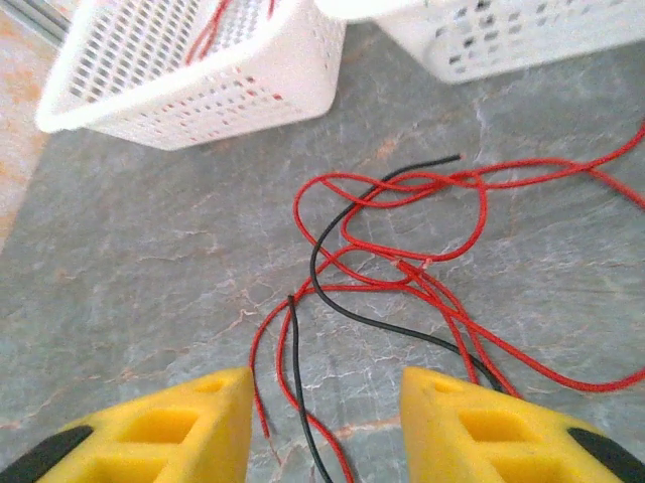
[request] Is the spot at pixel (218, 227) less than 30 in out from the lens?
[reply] Yep
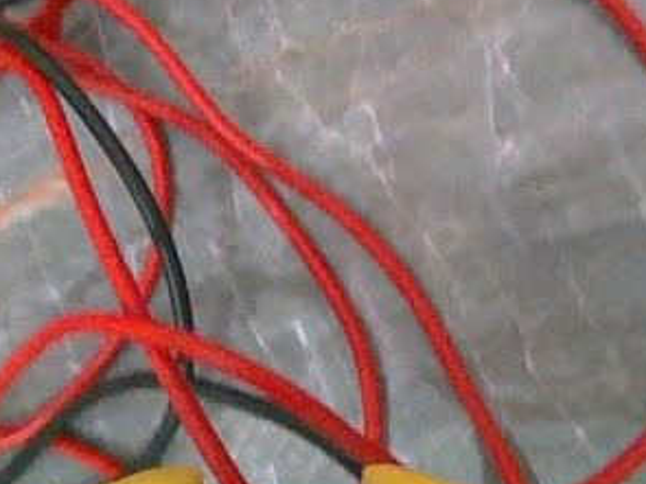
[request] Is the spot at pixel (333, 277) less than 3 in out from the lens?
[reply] Nope
